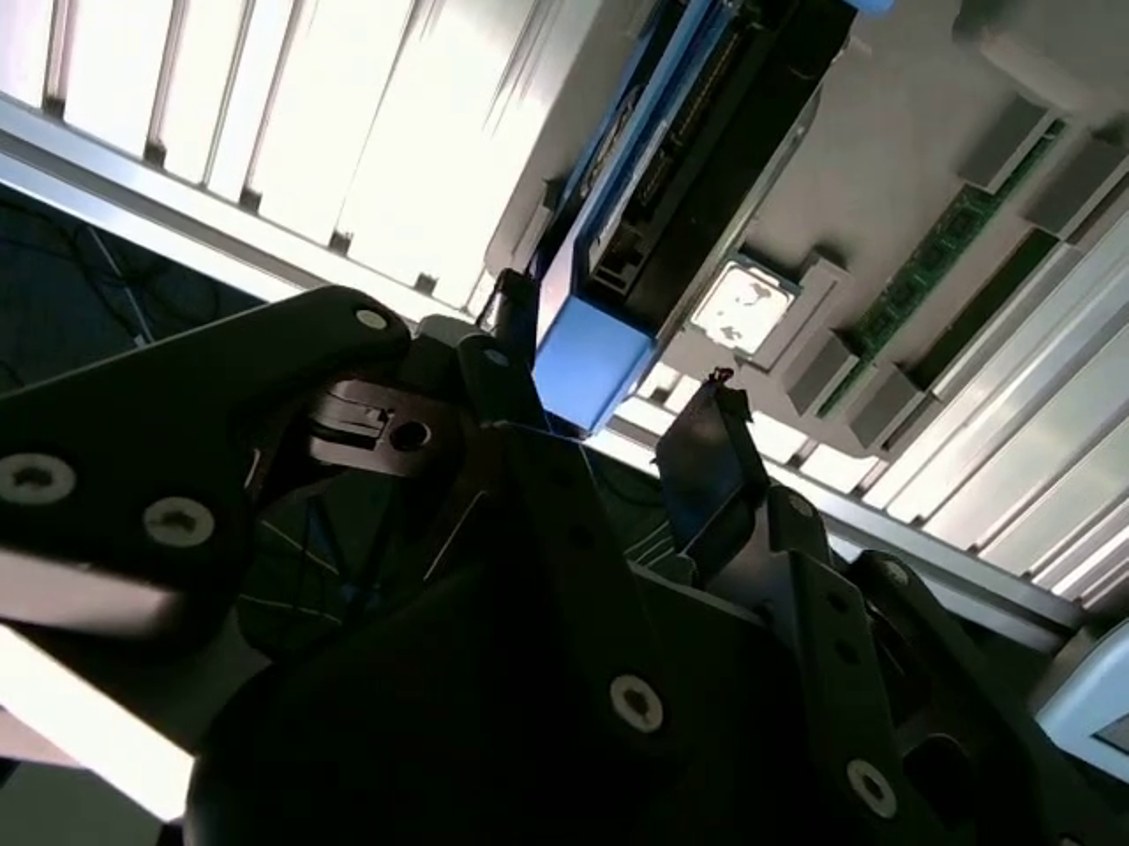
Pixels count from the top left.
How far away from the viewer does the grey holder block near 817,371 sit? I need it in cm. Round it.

30 cm

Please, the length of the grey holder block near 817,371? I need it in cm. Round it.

3 cm

